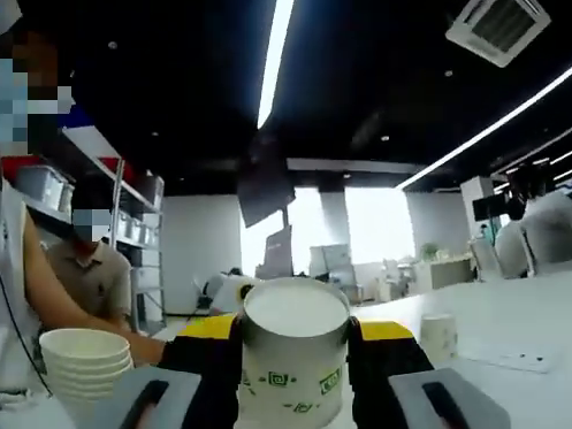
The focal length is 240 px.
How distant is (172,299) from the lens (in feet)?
14.530

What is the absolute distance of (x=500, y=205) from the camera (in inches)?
102.63

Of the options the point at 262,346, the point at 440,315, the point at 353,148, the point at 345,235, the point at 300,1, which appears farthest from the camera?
the point at 345,235

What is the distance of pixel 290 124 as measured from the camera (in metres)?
3.294

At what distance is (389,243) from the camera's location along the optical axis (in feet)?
17.195

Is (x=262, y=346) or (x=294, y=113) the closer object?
(x=262, y=346)

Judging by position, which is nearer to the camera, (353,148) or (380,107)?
(380,107)

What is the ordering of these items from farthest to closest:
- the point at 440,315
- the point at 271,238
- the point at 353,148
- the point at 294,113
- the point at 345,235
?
1. the point at 345,235
2. the point at 353,148
3. the point at 294,113
4. the point at 271,238
5. the point at 440,315

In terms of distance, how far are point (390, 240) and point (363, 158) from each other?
2166 mm

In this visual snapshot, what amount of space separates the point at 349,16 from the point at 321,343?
2359mm

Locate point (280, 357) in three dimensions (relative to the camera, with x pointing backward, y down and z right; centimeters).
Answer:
(-8.6, 5.7, -0.3)

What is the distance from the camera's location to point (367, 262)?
199.82 inches

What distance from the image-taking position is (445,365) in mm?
232

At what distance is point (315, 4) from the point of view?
4.749ft

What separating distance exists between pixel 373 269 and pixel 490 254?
3.729 metres

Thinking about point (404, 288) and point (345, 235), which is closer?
point (404, 288)

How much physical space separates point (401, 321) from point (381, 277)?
4.417 meters

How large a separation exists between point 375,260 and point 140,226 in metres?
4.585

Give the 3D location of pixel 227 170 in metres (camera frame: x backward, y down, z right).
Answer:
(-4.388, -0.806, -1.088)

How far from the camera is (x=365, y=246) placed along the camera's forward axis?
5.187m

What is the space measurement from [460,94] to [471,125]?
3.246ft

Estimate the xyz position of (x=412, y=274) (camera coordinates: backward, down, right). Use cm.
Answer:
(-384.0, 108.2, 224.0)

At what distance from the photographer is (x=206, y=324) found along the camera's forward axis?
0.089 metres
